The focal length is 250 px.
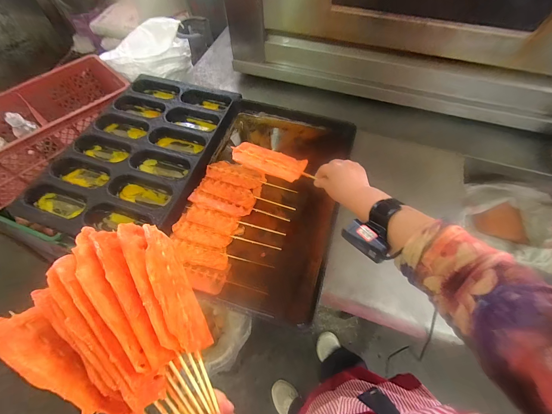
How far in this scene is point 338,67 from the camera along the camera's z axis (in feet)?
2.900

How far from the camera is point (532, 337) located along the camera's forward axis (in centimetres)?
20.1

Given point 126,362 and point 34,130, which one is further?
point 34,130

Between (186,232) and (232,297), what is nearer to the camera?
(232,297)

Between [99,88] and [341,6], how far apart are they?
1.170 m

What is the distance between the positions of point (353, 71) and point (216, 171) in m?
0.601

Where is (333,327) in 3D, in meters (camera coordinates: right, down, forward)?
(0.273, 0.576, 1.183)

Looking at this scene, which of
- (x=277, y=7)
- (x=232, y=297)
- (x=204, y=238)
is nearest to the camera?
(x=232, y=297)

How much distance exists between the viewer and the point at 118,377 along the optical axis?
0.229 meters

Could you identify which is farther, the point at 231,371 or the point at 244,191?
the point at 231,371

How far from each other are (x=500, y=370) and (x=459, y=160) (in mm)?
636

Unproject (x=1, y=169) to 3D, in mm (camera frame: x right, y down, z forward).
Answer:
(-933, -128, 843)

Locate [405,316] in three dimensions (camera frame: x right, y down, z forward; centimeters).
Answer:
(28.6, 24.2, 54.7)

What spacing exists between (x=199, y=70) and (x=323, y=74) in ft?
1.715

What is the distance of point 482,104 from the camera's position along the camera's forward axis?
0.794 metres

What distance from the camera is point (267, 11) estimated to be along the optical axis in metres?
0.772

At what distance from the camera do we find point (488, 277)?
0.259 meters

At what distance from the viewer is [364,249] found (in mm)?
367

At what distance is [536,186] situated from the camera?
3.621 feet

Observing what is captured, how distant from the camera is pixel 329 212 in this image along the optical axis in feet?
2.058

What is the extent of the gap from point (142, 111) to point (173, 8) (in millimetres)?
1131

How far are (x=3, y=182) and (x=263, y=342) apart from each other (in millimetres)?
1191

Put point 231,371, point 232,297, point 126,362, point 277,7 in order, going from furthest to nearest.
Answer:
1. point 231,371
2. point 277,7
3. point 232,297
4. point 126,362
